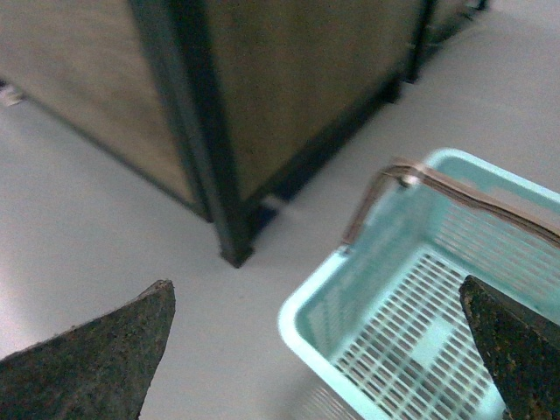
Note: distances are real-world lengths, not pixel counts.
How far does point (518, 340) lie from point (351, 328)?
0.472 m

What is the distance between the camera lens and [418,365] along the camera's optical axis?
490 millimetres

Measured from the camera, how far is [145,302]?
0.266 feet

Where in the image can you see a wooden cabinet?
(297,79)

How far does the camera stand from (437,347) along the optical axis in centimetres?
50.3

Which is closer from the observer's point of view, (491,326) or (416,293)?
(491,326)

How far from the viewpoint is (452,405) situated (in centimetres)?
45.6

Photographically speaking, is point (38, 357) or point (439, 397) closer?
point (38, 357)

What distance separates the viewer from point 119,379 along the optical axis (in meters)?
0.073

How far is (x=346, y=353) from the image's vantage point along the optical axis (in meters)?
0.506

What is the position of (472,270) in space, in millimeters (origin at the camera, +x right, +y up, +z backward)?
(317, -93, -571)

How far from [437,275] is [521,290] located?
0.121 m

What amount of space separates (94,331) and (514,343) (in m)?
0.092

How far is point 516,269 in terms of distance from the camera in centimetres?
51.3

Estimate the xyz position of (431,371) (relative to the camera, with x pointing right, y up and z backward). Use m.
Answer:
(0.213, -0.220, -0.484)

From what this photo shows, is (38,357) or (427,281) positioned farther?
(427,281)

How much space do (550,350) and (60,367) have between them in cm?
9.3

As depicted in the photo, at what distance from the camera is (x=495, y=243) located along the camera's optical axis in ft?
1.682
